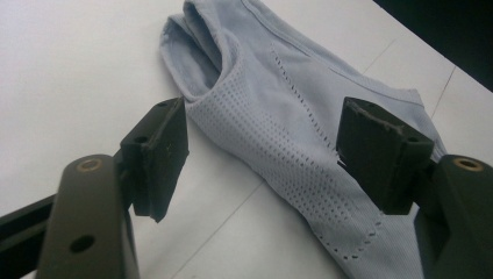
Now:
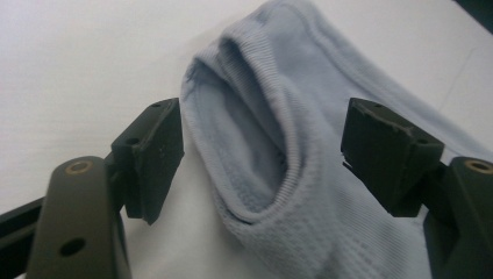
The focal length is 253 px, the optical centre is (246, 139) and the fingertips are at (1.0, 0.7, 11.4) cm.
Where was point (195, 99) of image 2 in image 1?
[170, 48]
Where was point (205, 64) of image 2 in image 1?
[175, 22]
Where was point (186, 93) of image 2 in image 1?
[163, 42]
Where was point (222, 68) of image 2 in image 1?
[187, 25]
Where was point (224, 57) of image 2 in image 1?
[188, 18]
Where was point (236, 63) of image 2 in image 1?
[196, 22]
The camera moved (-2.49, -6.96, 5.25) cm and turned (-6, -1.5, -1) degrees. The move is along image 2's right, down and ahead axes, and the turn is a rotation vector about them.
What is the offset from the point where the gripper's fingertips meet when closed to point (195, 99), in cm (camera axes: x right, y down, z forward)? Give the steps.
In image 1: (170, 48)
Lens distortion: small
Without the rotation = (170, 48) rotated by (6, 1.5, 1) degrees = (176, 16)
Shift in y = 16 - 99 = -83 px
Pixels from centre = 16 - 139 = -123 px
Depth = (focal length · move down - pixels from centre · move ahead) / shift = (253 · (-6.96) - (-123) · 5.25) / (-83) = (-1760.88 - (-645.75)) / (-83) = -1115.13 / (-83) = 13.4 cm
Right of the camera = (x - centre x) · depth / focal length = (195 - 246) · 13.4 / 253 = -2.7 cm
Down from the camera = (y - centre y) · depth / focal length = (99 - 139) · 13.4 / 253 = -2.1 cm
From the fingertips = (right, down, depth) - fingertips = (-2.7, -2.1, 13.4) - (1.0, 0.7, 11.4) = (-3.7, -2.8, 2.0) cm
Would the fingertips close on that exact spot? no
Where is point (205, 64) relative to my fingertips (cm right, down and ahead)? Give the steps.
In image 1: (175, 22)
Lens distortion: small
Without the rotation = (175, 22) rotated by (6, 1.5, 1) degrees = (181, -12)
Shift in y = -12 - 64 = -76 px
Pixels from centre = -12 - 139 = -151 px
Depth = (focal length · move down - pixels from centre · move ahead) / shift = (253 · (-6.96) - (-151) · 5.25) / (-76) = (-1760.88 - (-792.75)) / (-76) = -968.13 / (-76) = 12.7 cm
Right of the camera = (x - centre x) · depth / focal length = (205 - 246) · 12.7 / 253 = -2.1 cm
Down from the camera = (y - centre y) · depth / focal length = (64 - 139) · 12.7 / 253 = -3.8 cm
From the fingertips = (right, down, depth) - fingertips = (-2.1, -3.8, 12.7) - (1.0, 0.7, 11.4) = (-3.1, -4.5, 1.3) cm
Would the fingertips close on that exact spot? no
